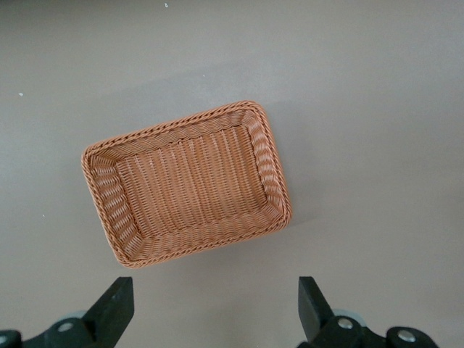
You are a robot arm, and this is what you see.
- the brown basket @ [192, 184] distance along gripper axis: 39.9 cm
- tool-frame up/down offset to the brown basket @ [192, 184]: 1.3 cm up
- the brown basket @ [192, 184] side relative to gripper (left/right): left
